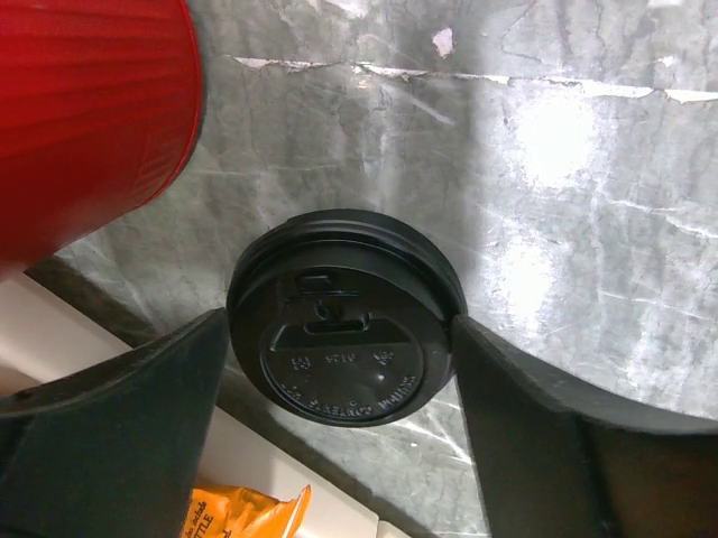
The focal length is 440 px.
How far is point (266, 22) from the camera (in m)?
0.127
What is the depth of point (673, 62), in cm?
12.0
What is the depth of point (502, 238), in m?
0.150
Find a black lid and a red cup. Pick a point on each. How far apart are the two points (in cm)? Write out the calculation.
Black lid: at (344, 302), depth ~ 13.7 cm
Red cup: at (101, 79), depth ~ 9.4 cm
Difference across the image ~ 7.3 cm
Depth difference = 13.7 - 9.4 = 4.3 cm
Distance = sqrt(difference across the image**2 + depth difference**2) = sqrt(7.3**2 + 4.3**2) = 8.5 cm
